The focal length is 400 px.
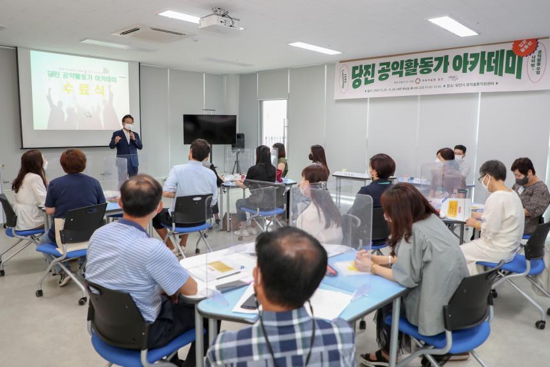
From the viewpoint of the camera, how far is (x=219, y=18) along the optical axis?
467cm

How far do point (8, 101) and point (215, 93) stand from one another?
4.73 meters

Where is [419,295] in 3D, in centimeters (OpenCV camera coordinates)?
(74, 57, 202)

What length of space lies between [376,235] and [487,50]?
4534mm

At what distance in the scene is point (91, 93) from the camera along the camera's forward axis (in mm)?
7922

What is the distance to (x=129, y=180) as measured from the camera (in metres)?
1.92

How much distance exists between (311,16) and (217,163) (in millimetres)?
6203

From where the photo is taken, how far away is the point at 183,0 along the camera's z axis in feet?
14.4

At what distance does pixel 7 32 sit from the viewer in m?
5.89

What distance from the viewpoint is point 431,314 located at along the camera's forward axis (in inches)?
77.0

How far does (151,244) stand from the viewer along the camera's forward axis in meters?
1.77

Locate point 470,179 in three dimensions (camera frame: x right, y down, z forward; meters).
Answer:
(3.38, -0.06, 6.87)

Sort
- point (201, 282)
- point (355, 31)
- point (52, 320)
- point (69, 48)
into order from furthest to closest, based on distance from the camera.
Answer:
point (69, 48)
point (355, 31)
point (52, 320)
point (201, 282)

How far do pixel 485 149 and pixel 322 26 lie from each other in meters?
3.52

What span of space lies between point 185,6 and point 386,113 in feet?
15.1

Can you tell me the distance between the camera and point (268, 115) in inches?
392

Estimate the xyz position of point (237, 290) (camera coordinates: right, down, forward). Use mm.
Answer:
(-184, 527, 1957)

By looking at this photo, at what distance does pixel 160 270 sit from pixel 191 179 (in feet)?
8.18

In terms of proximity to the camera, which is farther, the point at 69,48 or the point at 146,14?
the point at 69,48

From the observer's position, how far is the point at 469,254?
3.14 metres

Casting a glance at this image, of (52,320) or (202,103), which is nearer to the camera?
(52,320)

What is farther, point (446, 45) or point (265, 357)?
point (446, 45)

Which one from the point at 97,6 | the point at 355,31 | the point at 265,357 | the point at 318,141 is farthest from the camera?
the point at 318,141
